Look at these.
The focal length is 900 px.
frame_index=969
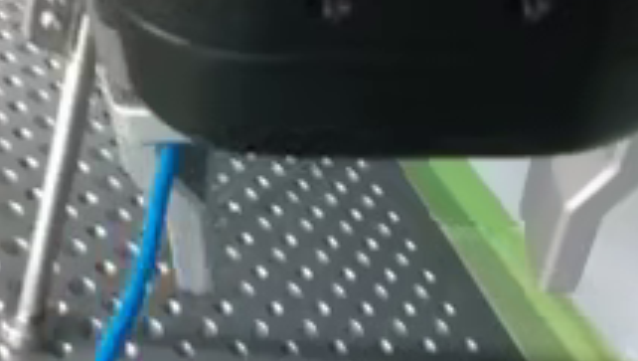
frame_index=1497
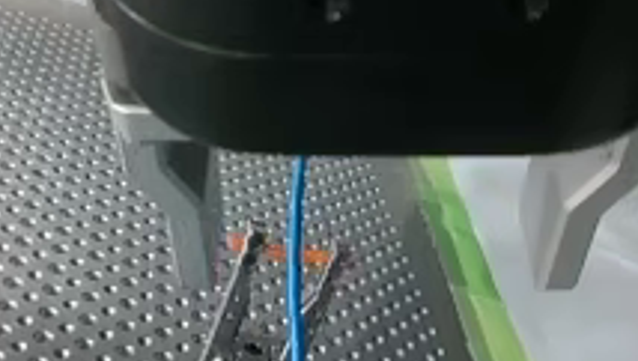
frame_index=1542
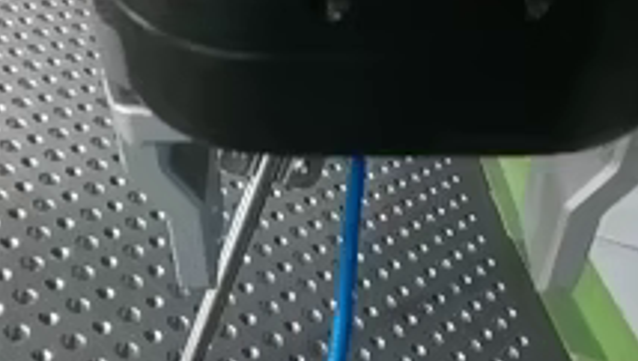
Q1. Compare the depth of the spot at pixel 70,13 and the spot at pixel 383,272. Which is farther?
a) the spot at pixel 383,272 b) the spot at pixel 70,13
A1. b

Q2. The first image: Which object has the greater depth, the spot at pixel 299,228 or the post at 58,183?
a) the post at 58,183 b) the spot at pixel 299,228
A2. b

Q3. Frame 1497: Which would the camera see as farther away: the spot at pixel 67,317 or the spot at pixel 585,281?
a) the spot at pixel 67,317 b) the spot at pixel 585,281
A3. b

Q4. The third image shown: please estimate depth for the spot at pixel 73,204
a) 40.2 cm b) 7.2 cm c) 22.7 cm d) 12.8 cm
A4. a

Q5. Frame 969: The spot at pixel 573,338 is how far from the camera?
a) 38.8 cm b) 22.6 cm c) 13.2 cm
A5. a

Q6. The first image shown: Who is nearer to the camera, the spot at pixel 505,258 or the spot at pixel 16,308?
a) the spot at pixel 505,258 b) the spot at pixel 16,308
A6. b

